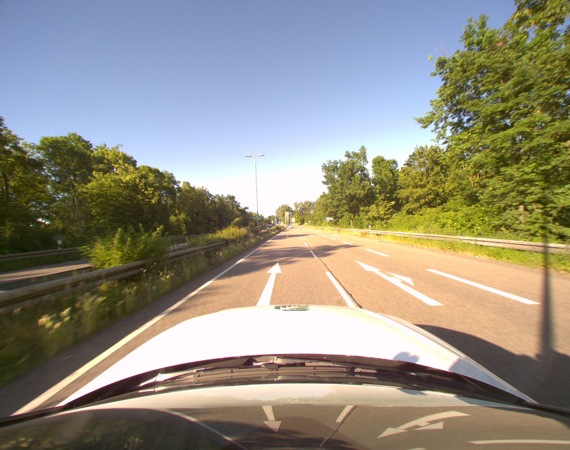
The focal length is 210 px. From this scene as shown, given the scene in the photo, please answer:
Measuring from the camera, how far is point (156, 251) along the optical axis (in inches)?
222

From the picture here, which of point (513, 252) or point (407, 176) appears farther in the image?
point (407, 176)

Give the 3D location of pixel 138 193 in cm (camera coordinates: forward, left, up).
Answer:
(2592, 1833, 369)

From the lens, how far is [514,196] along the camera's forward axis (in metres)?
8.80

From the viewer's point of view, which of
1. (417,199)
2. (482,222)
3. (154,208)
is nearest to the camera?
(482,222)

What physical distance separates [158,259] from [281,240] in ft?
52.5

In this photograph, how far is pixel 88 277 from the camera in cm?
393

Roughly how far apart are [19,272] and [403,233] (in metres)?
22.0

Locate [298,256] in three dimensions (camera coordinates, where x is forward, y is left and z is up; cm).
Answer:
(1023, -48, -157)

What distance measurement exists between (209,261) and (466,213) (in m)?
13.7

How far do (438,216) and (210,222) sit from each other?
40.0 meters

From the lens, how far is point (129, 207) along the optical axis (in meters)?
23.9

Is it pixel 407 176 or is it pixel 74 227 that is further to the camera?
pixel 407 176

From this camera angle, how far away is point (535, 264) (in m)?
6.80

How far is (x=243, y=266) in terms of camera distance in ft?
26.0

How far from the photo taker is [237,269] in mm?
7497

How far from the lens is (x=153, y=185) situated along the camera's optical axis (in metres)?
25.1

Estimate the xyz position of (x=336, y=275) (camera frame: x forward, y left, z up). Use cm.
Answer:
(638, -143, -152)

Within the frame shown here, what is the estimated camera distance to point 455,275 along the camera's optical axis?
19.7 feet

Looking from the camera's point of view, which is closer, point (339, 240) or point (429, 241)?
point (429, 241)

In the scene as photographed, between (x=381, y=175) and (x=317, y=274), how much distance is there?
4132 centimetres

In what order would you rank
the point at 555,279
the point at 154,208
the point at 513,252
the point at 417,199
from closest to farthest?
the point at 555,279, the point at 513,252, the point at 154,208, the point at 417,199

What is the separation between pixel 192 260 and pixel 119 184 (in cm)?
2276
